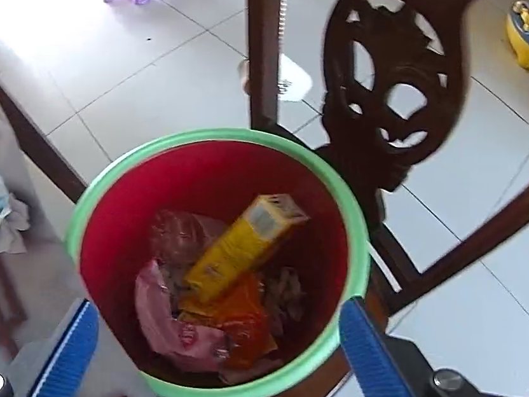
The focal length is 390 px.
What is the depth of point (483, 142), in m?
1.03
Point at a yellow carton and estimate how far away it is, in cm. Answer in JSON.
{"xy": [245, 245], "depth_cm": 37.1}
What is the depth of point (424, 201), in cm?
98.5
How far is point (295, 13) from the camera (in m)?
1.40
